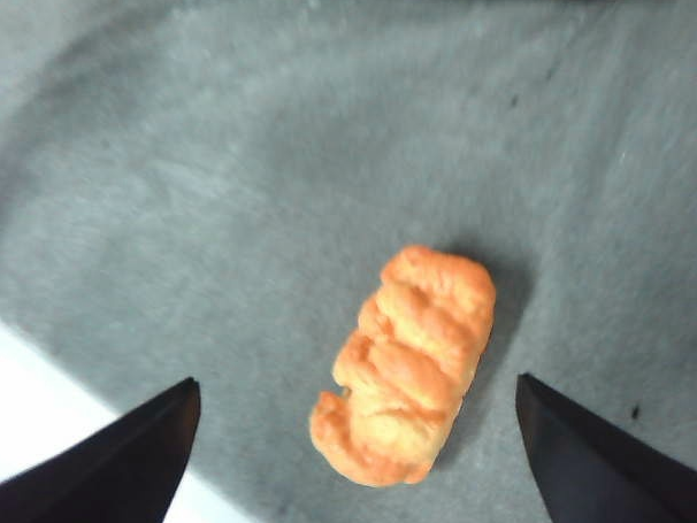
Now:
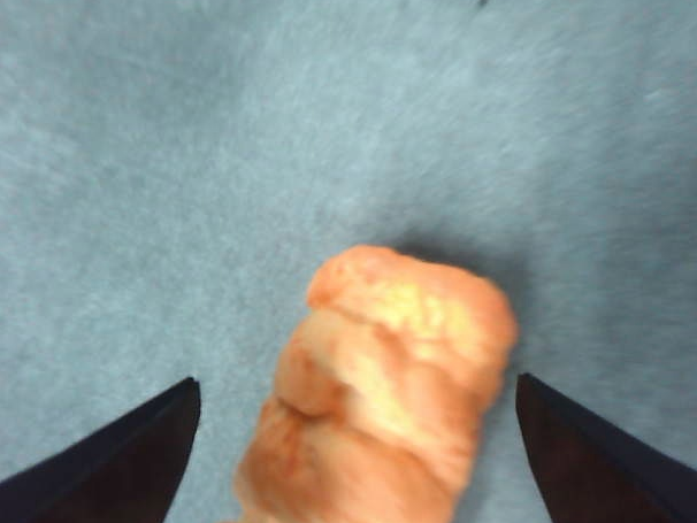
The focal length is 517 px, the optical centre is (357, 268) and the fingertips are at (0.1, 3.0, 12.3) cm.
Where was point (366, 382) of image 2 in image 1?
[403, 316]
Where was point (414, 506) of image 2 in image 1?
[425, 382]
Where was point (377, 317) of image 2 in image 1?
[415, 284]
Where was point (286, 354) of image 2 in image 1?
[367, 305]
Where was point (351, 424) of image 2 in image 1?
[395, 339]
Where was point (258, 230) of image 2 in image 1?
[363, 243]
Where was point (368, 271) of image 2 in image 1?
[413, 259]
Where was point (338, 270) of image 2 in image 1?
[399, 260]
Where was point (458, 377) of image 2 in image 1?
[455, 315]
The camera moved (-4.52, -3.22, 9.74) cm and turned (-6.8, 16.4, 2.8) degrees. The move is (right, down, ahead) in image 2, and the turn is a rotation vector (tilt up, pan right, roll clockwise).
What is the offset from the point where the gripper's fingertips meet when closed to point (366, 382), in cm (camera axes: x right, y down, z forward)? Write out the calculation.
Match in image 1: (403, 316)
Lens distortion: small
Without the rotation = (403, 316) rotated by (6.8, -16.4, -2.8) degrees = (254, 256)
Shift in y = 256 - 382 = -126 px
Pixels from centre = 256 - 268 = -12 px
Depth = (focal length × move down - pixels from centre × move ahead) / shift = (517 × (-3.22) - (-12) × 9.74) / (-126) = (-1664.74 - (-116.88)) / (-126) = -1547.86 / (-126) = 12.3 cm
Right of the camera = (x - centre x) × depth / focal length = (366 - 357) × 12.3 / 517 = 0.2 cm
Down from the camera = (y - centre y) × depth / focal length = (382 - 268) × 12.3 / 517 = 2.7 cm
Offset = (right, down, depth) - fingertips = (0.2, 2.7, 12.3) - (0.1, 3.0, 12.3) = (0.1, -0.3, 0.0) cm
Between the fingers? yes
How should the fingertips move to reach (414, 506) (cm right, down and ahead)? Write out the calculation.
Match in image 1: (425, 382)
Lens distortion: small
Without the rotation = (425, 382) rotated by (6.8, -16.4, -2.8) degrees = (280, 319)
Shift in y = 319 - 506 = -187 px
Pixels from centre = 319 - 268 = 51 px
Depth = (focal length × move down - pixels from centre × move ahead) / shift = (517 × (-3.22) - 51 × 9.74) / (-187) = (-1664.74 - 496.74) / (-187) = -2161.48 / (-187) = 11.6 cm
Right of the camera = (x - centre x) × depth / focal length = (414 - 357) × 11.6 / 517 = 1.3 cm
Down from the camera = (y - centre y) × depth / focal length = (506 - 268) × 11.6 / 517 = 5.3 cm
Offset = (right, down, depth) - fingertips = (1.3, 5.3, 11.6) - (0.1, 3.0, 12.3) = (1.2, 2.3, -0.7) cm
Between the fingers? no
